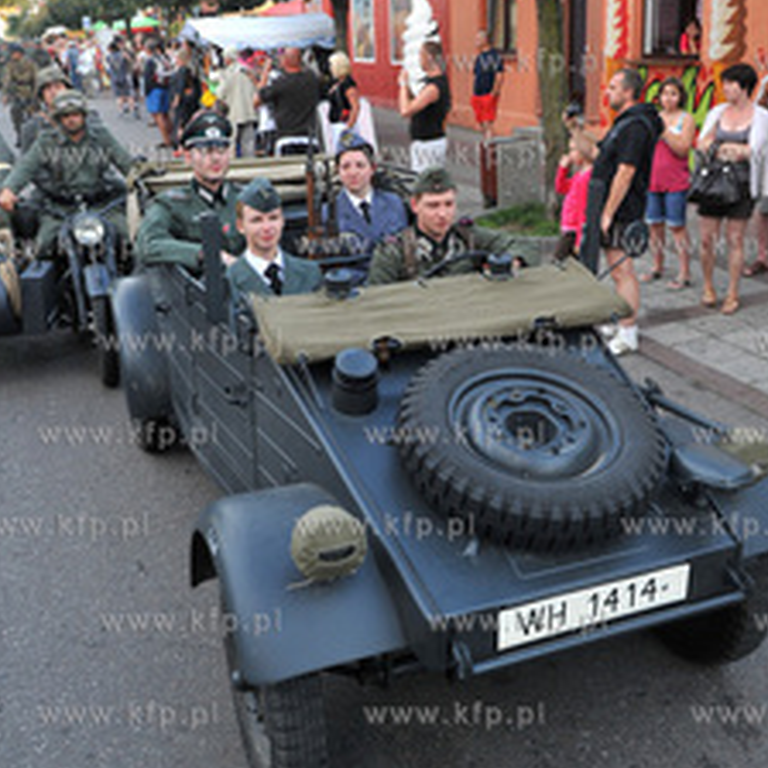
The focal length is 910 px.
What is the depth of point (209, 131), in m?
3.980
